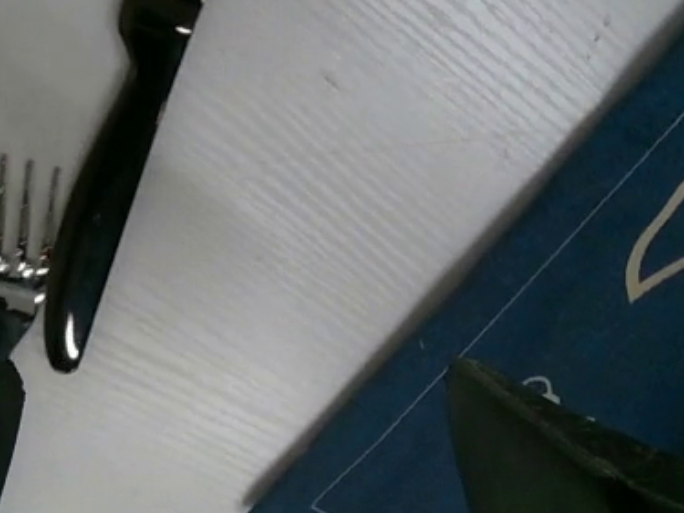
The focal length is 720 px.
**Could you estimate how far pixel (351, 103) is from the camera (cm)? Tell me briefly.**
From where the picture was taken, pixel (351, 103) is about 20.6 centimetres away.

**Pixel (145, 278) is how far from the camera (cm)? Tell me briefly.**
Pixel (145, 278) lies at roughly 21.0 centimetres from the camera.

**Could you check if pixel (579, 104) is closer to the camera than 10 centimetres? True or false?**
False

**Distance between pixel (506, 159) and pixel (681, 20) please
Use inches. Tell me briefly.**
The distance separating pixel (506, 159) and pixel (681, 20) is roughly 2.4 inches.

